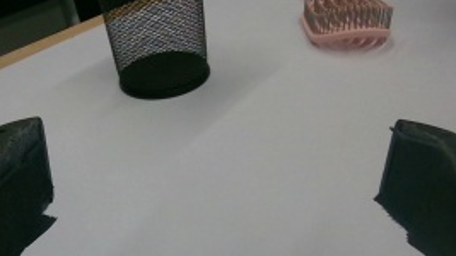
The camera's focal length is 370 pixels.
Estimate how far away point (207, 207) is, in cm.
20.8
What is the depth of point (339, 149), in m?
0.236
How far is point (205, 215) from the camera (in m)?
0.203
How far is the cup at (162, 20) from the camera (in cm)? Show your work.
True span ≈ 7.8 cm
Endpoints: (109, 37), (202, 9)
Span in pixels = √((202 − 109)² + (37 − 9)²) = 97 px
Depth = focal length × true span ÷ span in pixels = 370 × 7.8 ÷ 97 = 29.8 cm
